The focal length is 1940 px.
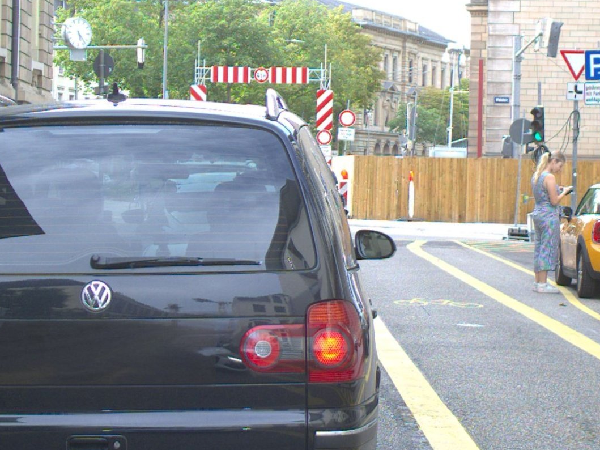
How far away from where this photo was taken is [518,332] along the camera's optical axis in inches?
719

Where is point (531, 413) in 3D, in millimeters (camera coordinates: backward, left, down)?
(-12165, -1444, 1168)

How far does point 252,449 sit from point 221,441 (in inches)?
4.2

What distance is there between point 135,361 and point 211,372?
0.76ft

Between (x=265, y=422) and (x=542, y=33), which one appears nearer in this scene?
(x=265, y=422)

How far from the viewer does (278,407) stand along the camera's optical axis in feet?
19.3

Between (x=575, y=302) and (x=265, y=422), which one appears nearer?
(x=265, y=422)

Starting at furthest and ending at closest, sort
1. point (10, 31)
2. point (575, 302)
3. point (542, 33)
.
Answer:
1. point (542, 33)
2. point (10, 31)
3. point (575, 302)

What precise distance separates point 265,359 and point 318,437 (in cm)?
29

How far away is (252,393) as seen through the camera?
5.93 metres

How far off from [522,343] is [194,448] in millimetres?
11434

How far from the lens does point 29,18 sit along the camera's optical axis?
4673 cm

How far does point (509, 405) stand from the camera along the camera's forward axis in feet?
41.3

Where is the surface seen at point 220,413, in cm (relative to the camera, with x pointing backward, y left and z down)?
(-582, 24, 56)

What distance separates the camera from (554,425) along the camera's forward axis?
11.6m

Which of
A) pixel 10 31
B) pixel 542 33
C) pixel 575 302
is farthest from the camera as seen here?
pixel 542 33

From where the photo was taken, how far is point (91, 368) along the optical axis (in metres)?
5.84

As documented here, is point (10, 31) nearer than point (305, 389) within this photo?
No

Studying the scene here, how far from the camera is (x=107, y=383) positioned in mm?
5838

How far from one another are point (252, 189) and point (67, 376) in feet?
2.61

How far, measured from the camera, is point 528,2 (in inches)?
2531

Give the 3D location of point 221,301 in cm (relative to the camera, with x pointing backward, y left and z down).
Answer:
(-583, 24, 23)

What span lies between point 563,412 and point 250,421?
22.3ft
